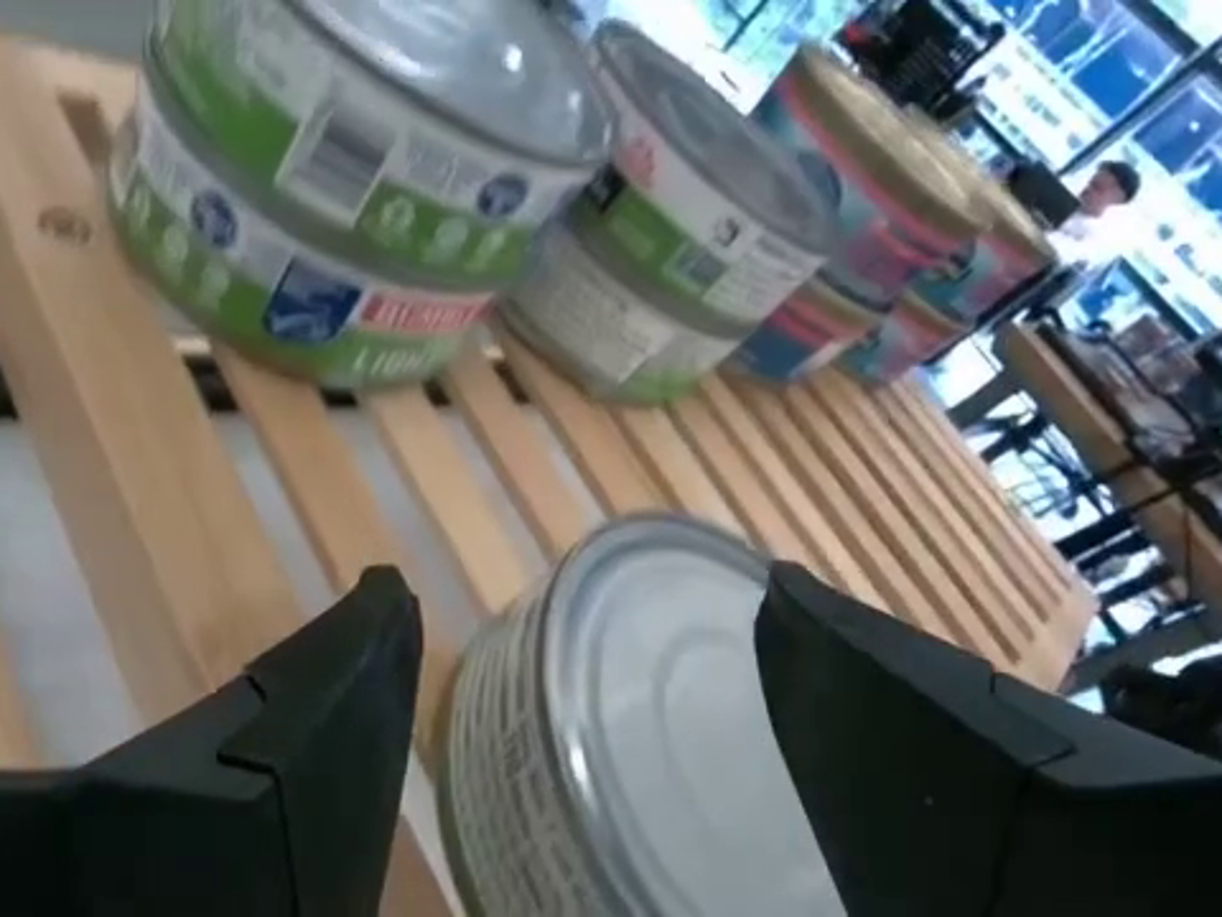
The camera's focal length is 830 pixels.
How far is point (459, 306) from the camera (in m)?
0.164
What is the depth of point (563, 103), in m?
0.155
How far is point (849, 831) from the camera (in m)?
0.082
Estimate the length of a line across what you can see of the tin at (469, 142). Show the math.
Actual span ≈ 7.2 cm
Opposite edges: (212, 142), (609, 142)
Span in pixels = 609 − 212 = 397 px
